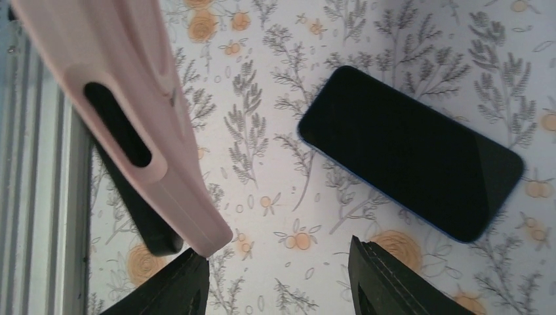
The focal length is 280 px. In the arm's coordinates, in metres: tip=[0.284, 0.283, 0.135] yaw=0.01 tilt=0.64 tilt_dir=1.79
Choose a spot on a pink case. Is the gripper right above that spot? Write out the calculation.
Pink case: at (86, 33)
Where the gripper would land: (313, 232)
Gap right in the image ≈ -0.028 m
Gap up in the image ≈ 0.050 m
Image right, in the arm's axes = (cos(yaw), sin(yaw)) = (cos(0.01), sin(0.01)) = (1.000, 0.010)
Image up, in the arm's axes = (-sin(yaw), cos(yaw)) = (-0.010, 1.000)
Move = gap right × image right + gap up × image up = -0.028 × (1.000, 0.010) + 0.050 × (-0.010, 1.000) = (-0.029, 0.050) m
Goal = tip + move = (0.284, 0.283) + (-0.029, 0.050) = (0.255, 0.333) m
Distance to move = √((-0.029)² + 0.050²) = 0.058 m
Lined up (within 0.02 m)? 0.058 ≥ 0.02, so no
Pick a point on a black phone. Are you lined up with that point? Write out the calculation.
Black phone: at (435, 165)
Where the gripper would land: (313, 232)
Gap right in the image ≈ 0.086 m
Gap up in the image ≈ 0.047 m
Image right, in the arm's axes = (cos(yaw), sin(yaw)) = (cos(0.01), sin(0.01)) = (1.000, 0.010)
Image up, in the arm's axes = (-sin(yaw), cos(yaw)) = (-0.010, 1.000)
Move = gap right × image right + gap up × image up = 0.086 × (1.000, 0.010) + 0.047 × (-0.010, 1.000) = (0.086, 0.048) m
Goal = tip + move = (0.284, 0.283) + (0.086, 0.048) = (0.370, 0.331) m
Distance to move = √(0.086² + 0.048²) = 0.098 m
Lined up (within 0.02 m)? 0.098 ≥ 0.02, so no
